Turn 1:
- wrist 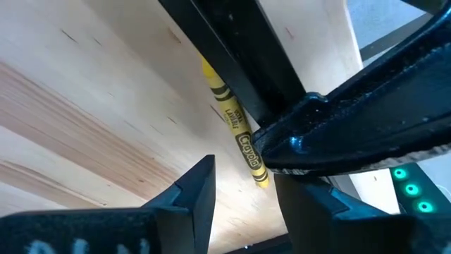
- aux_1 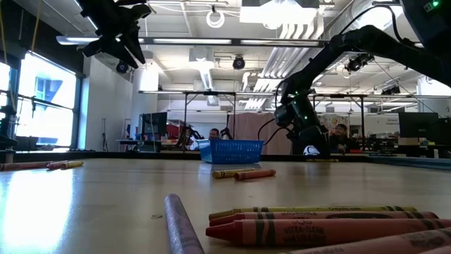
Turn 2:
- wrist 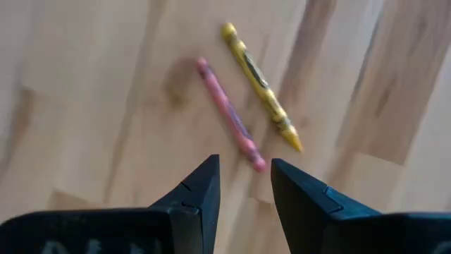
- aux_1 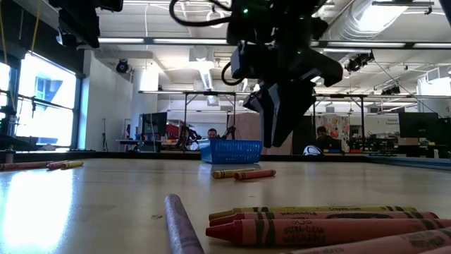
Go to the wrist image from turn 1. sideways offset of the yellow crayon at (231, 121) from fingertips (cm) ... left by 1.0
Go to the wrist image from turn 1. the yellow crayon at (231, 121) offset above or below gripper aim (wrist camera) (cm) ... up by 2.3
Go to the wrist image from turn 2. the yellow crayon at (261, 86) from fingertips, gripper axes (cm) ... right by 1.0, then up by 2.8, then forward by 5.2
